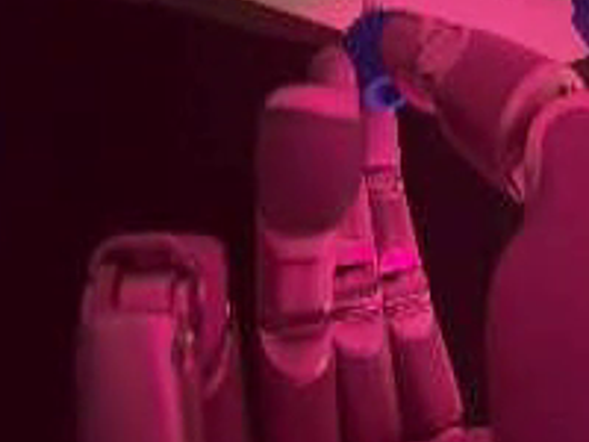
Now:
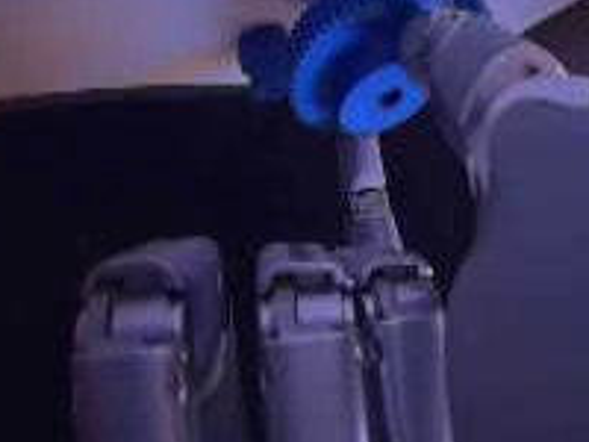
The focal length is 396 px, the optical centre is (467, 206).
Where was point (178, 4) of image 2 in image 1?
out of view
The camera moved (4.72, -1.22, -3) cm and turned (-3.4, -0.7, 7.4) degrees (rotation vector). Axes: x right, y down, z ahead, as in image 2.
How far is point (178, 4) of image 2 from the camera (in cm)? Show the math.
Same point in image 1: out of view, so can't triangulate
Estimated depth ~ 10.5 cm
